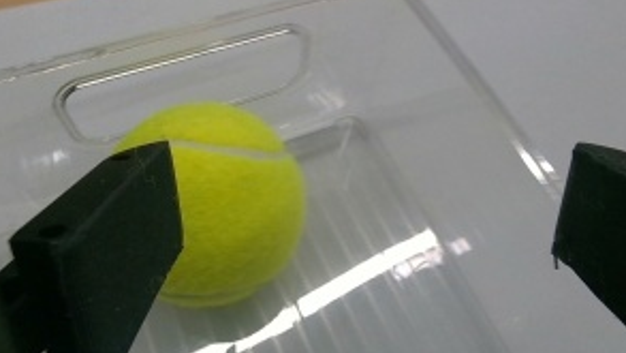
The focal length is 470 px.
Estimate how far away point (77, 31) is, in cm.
23.2
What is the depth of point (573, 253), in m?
0.093
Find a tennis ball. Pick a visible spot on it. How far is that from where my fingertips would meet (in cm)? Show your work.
Where the fingertips would meet: pixel (360, 187), depth ≈ 10.8 cm
Tennis ball: pixel (240, 185), depth ≈ 13.5 cm
Ahead = object depth - fingertip depth = 13.5 - 10.8 = 2.7 cm
Right of the fingertips ≈ -3.4 cm
Down from the fingertips ≈ -0.2 cm
Straight-line distance = √(ahead² + right² + down²) = √(2.7² + (-3.4)² + (-0.2)²) = 4.3 cm
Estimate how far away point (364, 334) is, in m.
0.177
